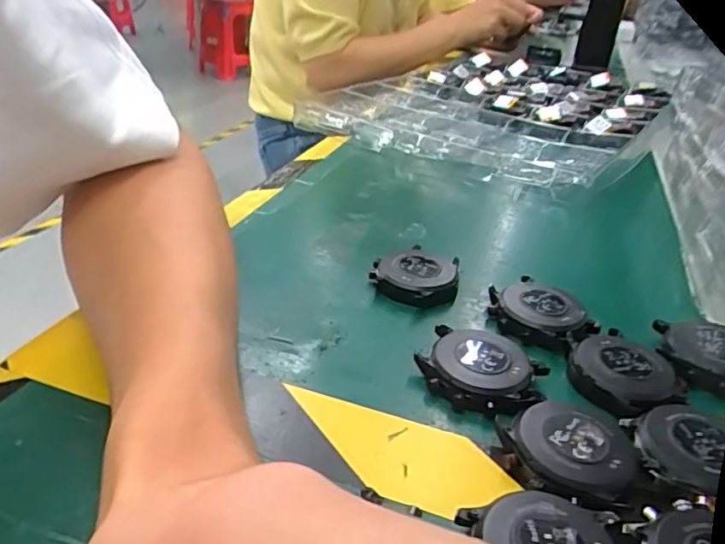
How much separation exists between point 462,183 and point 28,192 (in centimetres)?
32.0

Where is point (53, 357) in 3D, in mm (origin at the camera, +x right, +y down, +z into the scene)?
(-132, 36, 245)

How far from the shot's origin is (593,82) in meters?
0.767

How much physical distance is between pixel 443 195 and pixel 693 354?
23.9 centimetres

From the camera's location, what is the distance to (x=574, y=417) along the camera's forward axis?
21.9 cm

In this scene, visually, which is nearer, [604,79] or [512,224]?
[512,224]

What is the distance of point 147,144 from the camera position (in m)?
0.259

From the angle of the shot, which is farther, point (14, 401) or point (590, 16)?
point (590, 16)

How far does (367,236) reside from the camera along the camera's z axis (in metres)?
0.369

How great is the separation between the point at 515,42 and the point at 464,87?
0.298 meters

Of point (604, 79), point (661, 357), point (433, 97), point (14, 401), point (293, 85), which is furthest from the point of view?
point (293, 85)

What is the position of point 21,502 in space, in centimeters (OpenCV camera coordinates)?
(-11.1, 7.5, 18.7)

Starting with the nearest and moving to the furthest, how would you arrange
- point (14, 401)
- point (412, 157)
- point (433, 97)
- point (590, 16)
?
point (14, 401), point (412, 157), point (433, 97), point (590, 16)

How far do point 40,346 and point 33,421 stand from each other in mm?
44

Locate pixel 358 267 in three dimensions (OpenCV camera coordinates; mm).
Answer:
(-2, -3, 340)

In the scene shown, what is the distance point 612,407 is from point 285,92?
877 millimetres

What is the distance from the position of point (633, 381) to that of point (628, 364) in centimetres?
1.1

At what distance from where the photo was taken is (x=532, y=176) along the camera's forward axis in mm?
452

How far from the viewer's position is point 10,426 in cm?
21.3

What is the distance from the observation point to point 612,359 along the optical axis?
0.836ft

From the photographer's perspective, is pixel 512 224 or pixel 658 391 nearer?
pixel 658 391

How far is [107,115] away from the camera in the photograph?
0.241 m

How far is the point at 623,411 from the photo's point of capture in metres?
0.229
